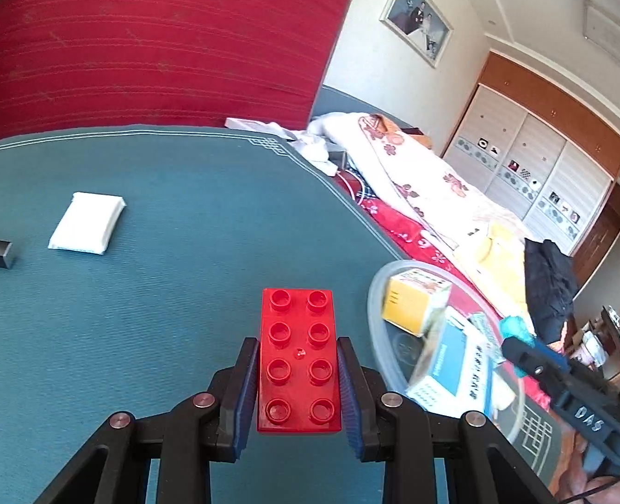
1. In terms of distance from the camera, does the spot at pixel (149, 78) exceed the spot at pixel (146, 323)?
Yep
2. Depth of the spot at pixel (407, 146) from the viewer? Report lengths in m.
It's 1.524 m away.
3. is the spot at pixel (401, 164) behind the spot at pixel (81, 398) depth-wise
Yep
4. What distance is the spot at pixel (347, 218) from the camera at? Report lengths in m.
It's roughly 0.410 m from the lens.
5. The spot at pixel (455, 170) to the spot at pixel (347, 218), how far? Report lengths in m.
Around 3.869 m.
6. How much distance separates the camera from the spot at pixel (455, 170)? Report lengths in m.
I'd say 3.523 m.
